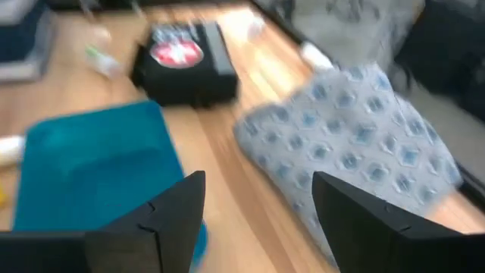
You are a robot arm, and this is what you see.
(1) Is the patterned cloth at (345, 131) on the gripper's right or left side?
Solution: For the patterned cloth at (345, 131), it's right.
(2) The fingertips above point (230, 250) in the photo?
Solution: Yes.
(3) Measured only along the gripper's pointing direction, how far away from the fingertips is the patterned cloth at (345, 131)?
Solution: About 132 millimetres along the axis.
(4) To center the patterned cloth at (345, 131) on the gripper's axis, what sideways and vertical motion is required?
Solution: Shift 93 millimetres to the right and 23 millimetres down.
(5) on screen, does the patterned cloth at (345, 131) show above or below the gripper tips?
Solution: In the picture, the patterned cloth at (345, 131) is above the gripper tips.
